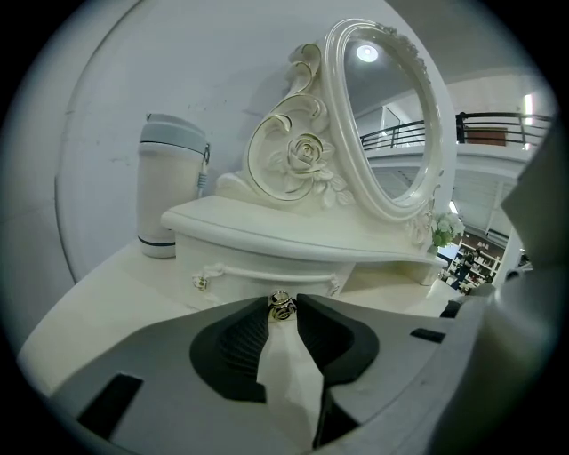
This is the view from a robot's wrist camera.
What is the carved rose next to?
The carved rose is next to the oval mirror.
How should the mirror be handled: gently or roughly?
Gently
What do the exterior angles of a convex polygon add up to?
Taking one at each vertex, they add up to 360 degrees.
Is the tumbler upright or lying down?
Upright
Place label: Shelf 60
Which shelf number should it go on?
Shelf 60
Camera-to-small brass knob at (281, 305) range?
Roughly 10.1 centimetres.
